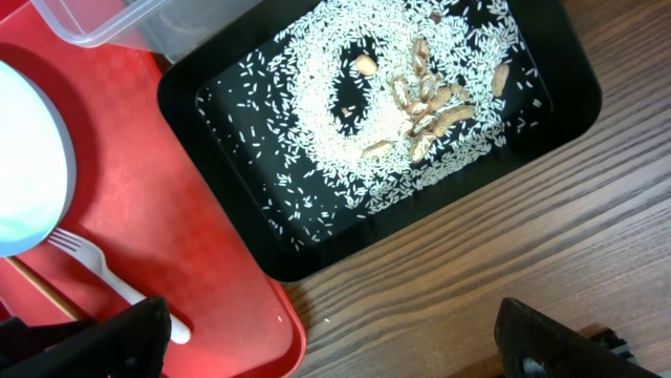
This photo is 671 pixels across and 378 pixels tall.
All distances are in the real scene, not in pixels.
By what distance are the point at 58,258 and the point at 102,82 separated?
180 mm

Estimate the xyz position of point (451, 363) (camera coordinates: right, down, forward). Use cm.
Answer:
(11.1, 16.3, 31.3)

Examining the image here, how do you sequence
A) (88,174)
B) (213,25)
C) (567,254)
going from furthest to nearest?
(88,174) > (567,254) > (213,25)

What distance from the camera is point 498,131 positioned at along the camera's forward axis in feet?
0.876

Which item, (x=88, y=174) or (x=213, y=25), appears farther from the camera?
(x=88, y=174)

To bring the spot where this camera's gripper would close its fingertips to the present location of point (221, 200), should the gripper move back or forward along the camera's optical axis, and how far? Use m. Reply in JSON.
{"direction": "forward", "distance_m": 0.170}

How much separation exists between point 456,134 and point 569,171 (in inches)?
3.74

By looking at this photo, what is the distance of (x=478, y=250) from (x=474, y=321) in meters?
0.068

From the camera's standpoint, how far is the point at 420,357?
1.035 feet

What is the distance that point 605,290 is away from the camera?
11.23 inches

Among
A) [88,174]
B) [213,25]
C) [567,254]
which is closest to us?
[213,25]

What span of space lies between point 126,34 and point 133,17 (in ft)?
0.061

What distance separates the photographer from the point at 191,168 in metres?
0.300

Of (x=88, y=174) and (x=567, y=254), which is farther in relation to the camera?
(x=88, y=174)

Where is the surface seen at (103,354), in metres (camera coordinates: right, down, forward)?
(-0.046, 0.034, 0.068)

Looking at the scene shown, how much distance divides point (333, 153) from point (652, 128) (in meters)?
0.244

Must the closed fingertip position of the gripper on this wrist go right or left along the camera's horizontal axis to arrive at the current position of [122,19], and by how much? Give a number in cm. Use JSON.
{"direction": "left", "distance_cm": 11.2}

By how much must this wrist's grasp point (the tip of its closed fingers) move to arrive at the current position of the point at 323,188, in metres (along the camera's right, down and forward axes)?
(-0.007, -0.035, 0.196)

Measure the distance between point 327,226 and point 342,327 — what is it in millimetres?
100

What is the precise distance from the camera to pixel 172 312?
0.331 metres

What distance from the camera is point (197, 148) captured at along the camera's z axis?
26.8 centimetres

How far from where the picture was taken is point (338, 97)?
0.897 feet

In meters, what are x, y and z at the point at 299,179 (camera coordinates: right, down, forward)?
(-0.028, -0.008, 0.291)

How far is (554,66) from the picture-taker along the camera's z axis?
0.793 ft

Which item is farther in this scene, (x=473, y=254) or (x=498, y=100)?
(x=473, y=254)

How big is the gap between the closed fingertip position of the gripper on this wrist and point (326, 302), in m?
0.231

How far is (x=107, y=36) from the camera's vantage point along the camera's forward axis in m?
0.184
